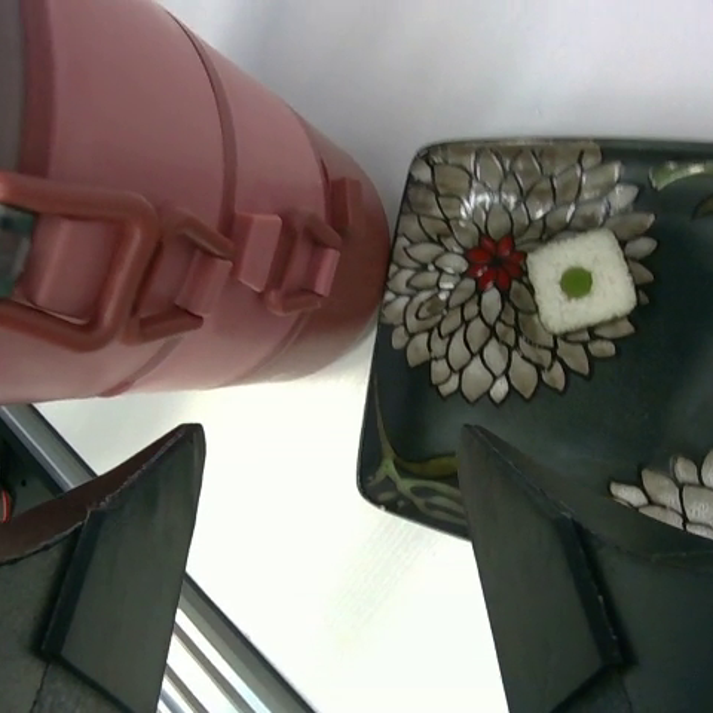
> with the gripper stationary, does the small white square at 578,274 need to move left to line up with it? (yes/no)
Yes
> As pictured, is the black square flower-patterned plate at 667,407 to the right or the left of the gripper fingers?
Right
